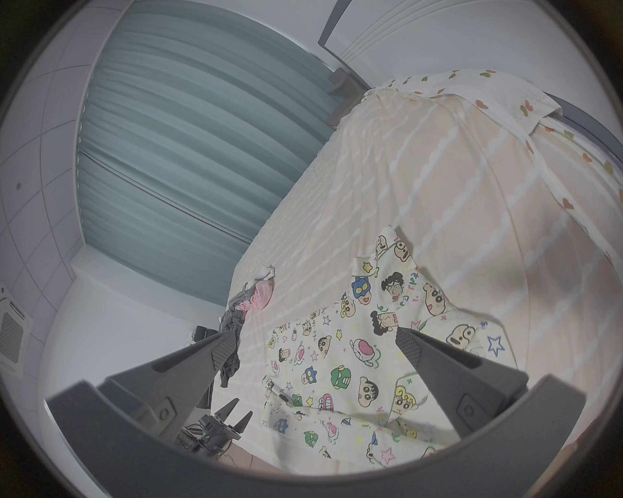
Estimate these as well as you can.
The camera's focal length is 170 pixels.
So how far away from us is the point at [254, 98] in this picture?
0.94 m.
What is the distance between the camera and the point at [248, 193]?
Looks like 1.44 m.
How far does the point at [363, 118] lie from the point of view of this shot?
Its depth is about 0.47 m.
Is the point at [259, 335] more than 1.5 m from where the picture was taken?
no
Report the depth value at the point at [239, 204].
The point at [239, 204] sits about 1.50 m away.
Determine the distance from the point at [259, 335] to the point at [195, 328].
Estimated: 2.33 m.
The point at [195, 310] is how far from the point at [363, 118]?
Just about 3.02 m.
